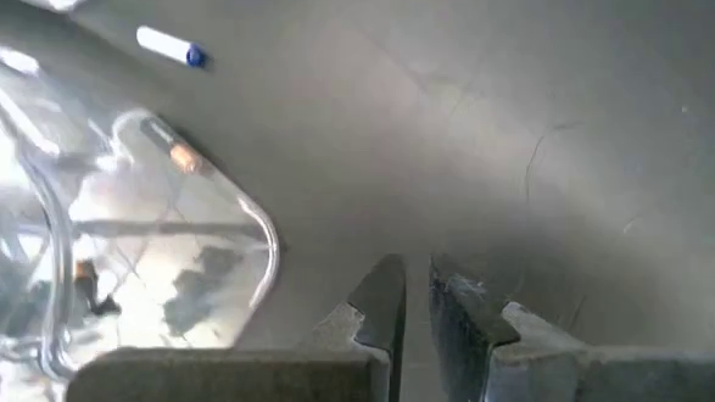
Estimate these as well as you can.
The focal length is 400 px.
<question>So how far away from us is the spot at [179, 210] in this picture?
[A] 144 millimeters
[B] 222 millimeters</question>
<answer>B</answer>
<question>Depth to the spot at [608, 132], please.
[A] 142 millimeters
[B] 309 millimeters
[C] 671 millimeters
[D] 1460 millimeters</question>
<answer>A</answer>
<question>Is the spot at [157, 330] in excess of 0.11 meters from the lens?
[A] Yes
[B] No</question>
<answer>A</answer>
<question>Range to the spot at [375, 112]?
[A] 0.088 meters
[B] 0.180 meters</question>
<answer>B</answer>
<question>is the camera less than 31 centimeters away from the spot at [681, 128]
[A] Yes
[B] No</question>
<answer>A</answer>
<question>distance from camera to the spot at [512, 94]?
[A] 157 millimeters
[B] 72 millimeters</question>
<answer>A</answer>
